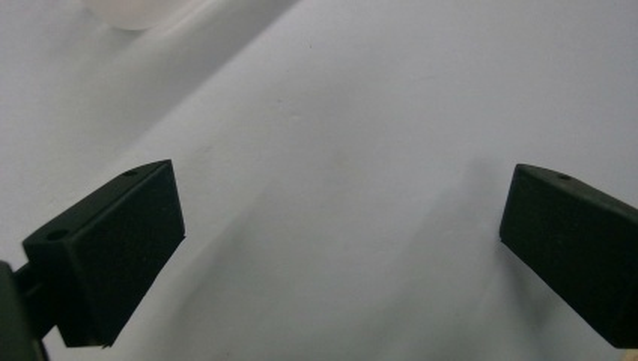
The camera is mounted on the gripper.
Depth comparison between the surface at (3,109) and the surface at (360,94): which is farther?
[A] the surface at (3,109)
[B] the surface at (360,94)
[A]
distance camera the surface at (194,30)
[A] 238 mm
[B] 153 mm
[B]
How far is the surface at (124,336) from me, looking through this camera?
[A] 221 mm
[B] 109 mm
[B]
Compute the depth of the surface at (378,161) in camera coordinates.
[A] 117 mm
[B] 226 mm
[A]
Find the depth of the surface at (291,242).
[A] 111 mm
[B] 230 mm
[A]
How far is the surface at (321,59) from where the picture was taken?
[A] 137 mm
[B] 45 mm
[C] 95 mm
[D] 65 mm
[A]
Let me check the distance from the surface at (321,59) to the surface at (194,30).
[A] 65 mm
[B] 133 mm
[A]
